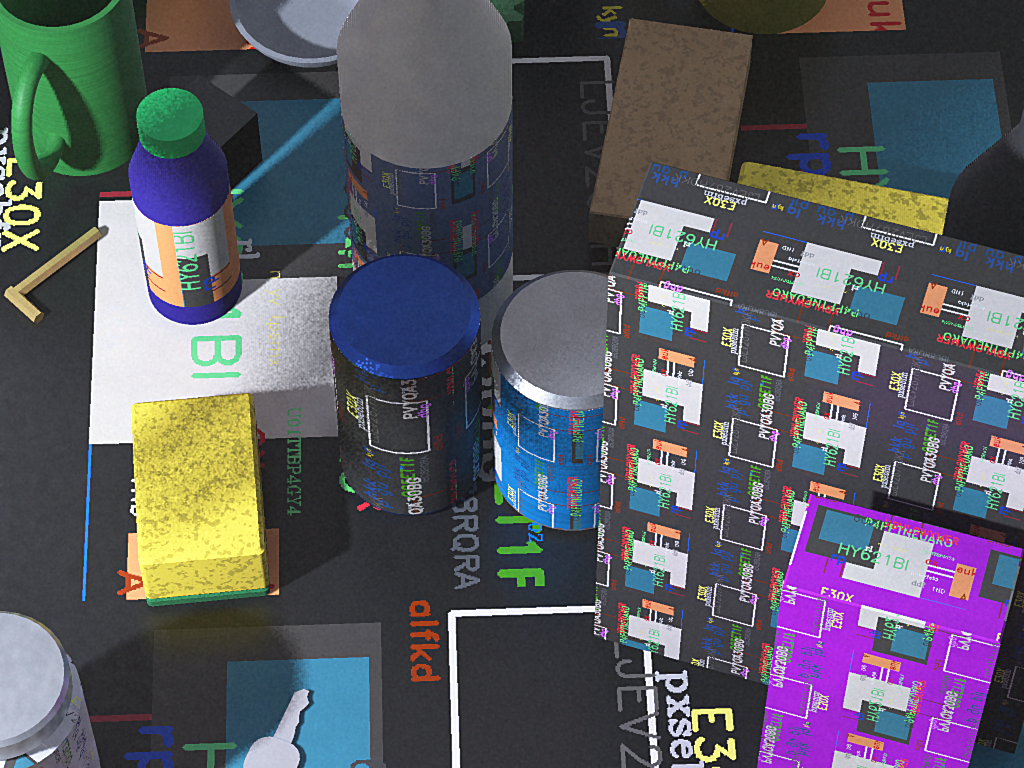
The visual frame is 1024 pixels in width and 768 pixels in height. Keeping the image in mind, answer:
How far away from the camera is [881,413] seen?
47.71 inches

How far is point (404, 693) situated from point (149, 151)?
26.8 centimetres

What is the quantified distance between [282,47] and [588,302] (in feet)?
0.965

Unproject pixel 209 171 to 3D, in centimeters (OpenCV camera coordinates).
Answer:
(-13.7, -9.6, 144.3)

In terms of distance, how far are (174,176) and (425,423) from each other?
0.164 m

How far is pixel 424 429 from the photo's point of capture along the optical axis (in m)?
1.400

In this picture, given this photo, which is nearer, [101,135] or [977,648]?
[977,648]

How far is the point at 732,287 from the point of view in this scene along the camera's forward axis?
46.80 inches

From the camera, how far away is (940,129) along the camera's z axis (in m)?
1.587

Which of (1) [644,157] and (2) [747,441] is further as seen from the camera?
(1) [644,157]

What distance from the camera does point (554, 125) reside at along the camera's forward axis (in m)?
1.589

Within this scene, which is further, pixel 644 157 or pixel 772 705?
pixel 644 157

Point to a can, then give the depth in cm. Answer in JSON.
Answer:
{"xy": [408, 383], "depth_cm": 136.7}

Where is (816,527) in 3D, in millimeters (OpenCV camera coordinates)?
(118, 55, 1231)

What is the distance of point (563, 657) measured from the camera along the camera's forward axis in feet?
4.671

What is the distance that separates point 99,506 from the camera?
146.7 centimetres

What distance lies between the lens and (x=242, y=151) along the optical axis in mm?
1554

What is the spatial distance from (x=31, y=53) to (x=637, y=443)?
0.390 meters
